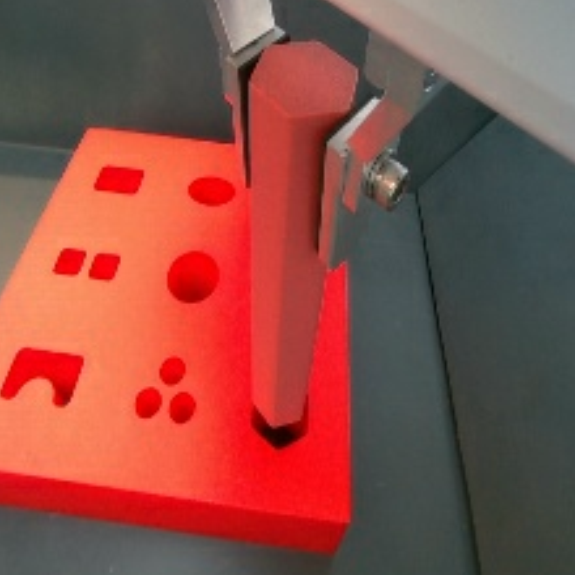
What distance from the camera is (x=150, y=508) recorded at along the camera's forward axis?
227mm

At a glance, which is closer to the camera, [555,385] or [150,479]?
[150,479]

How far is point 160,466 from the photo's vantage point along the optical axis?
0.718 ft

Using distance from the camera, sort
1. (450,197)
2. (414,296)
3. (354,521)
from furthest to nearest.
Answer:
(450,197) → (414,296) → (354,521)

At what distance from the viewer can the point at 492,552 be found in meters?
0.247

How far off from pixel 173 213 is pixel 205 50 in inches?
5.31

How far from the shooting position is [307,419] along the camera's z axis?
9.50 inches

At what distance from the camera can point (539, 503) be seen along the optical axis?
23.9cm

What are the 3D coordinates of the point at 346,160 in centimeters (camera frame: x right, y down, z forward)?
(1.7, -2.7, 11.8)

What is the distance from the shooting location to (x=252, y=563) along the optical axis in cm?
24.6

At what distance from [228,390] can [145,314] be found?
0.070 m

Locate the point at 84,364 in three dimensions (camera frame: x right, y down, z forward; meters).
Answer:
(-0.123, 0.035, 0.244)

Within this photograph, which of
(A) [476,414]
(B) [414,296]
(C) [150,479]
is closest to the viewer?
(C) [150,479]

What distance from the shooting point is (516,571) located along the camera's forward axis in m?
0.235

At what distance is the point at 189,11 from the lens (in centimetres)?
35.7

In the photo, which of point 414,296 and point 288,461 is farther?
point 414,296

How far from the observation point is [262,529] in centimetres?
23.2

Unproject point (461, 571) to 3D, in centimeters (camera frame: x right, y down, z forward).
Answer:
(10.7, 13.1, 25.3)

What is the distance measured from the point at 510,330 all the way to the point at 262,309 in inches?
7.95

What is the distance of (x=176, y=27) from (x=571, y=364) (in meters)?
0.365

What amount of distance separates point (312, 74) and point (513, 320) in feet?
0.773

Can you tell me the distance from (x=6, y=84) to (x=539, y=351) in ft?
1.610
